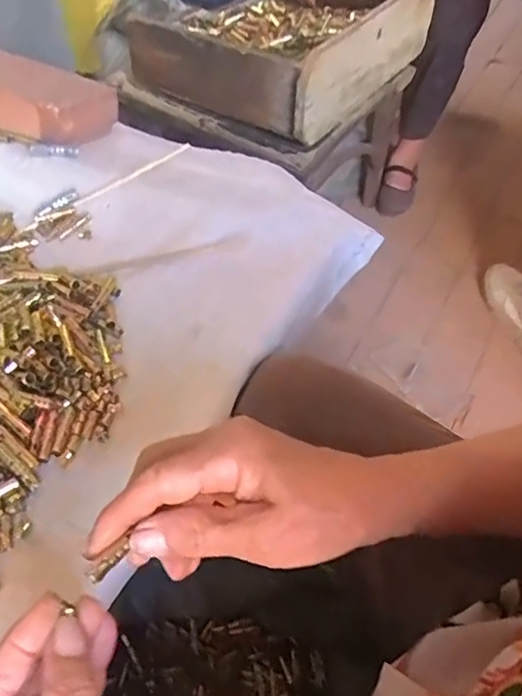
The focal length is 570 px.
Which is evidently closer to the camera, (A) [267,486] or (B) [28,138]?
(A) [267,486]

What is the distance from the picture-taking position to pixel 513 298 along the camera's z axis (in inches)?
49.78

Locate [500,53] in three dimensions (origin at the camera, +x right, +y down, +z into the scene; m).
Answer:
(0.814, -1.001, 1.951)

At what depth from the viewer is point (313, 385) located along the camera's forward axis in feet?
1.42

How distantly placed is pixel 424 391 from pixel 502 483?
32.44 inches

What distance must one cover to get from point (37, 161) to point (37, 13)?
33.1 centimetres

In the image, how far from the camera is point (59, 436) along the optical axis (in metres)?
0.41

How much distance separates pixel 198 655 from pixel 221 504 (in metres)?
0.37

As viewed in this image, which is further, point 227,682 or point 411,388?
point 411,388

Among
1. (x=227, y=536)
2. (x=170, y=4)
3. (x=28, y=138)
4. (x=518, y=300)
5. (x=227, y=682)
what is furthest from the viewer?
(x=170, y=4)

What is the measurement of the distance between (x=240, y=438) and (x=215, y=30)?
942 mm

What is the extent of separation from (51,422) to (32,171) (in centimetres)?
32.4

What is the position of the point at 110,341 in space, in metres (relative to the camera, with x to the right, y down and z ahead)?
(-0.127, -0.005, 0.478)

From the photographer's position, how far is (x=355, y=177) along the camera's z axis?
4.616 ft

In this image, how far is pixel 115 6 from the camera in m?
1.46

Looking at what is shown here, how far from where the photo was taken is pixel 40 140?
2.059 feet

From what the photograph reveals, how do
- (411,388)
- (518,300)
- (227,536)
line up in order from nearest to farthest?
(227,536) → (411,388) → (518,300)

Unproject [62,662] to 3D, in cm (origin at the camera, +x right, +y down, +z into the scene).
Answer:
(-8.4, 13.3, 24.2)

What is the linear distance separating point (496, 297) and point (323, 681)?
3.166 ft

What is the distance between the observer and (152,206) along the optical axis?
57.2 centimetres

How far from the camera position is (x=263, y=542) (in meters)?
0.26

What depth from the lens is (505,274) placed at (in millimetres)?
1282

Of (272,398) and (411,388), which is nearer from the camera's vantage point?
(272,398)
